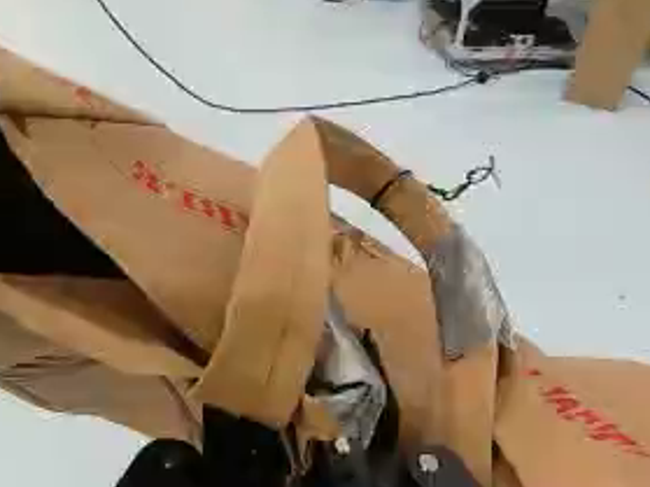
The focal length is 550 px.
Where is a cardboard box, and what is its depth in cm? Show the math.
Position in the image: (632, 1)
Edge pixels: (589, 25), (646, 50)
Size in the image = sqrt((646 - 589)**2 + (50 - 25)**2) = 62 px
Actual size ~ 21.6 cm
Distance = focal length * actual size / size in the image = 550 * 21.6 / 62 = 191.6 cm
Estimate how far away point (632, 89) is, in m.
2.168
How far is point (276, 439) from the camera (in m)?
0.124
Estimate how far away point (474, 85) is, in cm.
214.7
